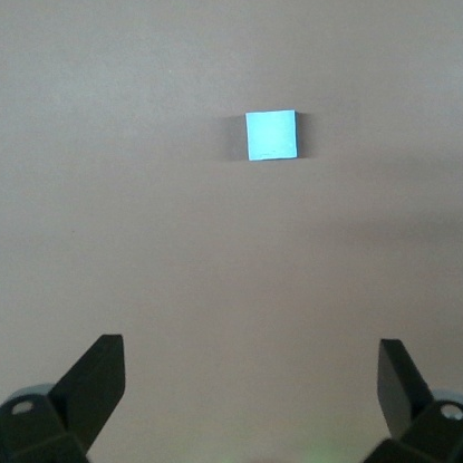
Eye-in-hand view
The gripper, to aim squarely at the blue block, must move in the image up.
Only counting the approach direction, the blue block is forward of the fingertip plane by 0.387 m.
